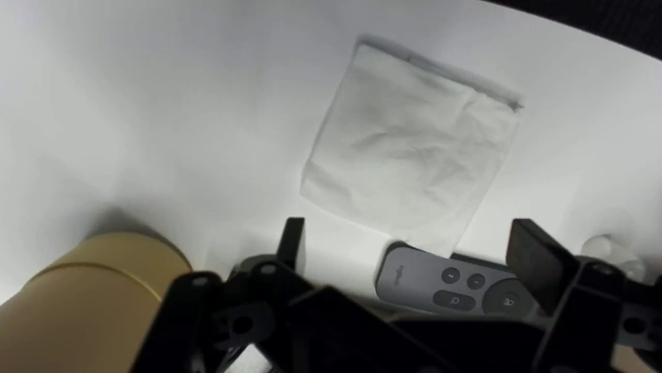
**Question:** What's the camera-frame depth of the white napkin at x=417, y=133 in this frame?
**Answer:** 9.8 inches

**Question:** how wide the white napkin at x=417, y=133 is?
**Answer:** 4.8 inches

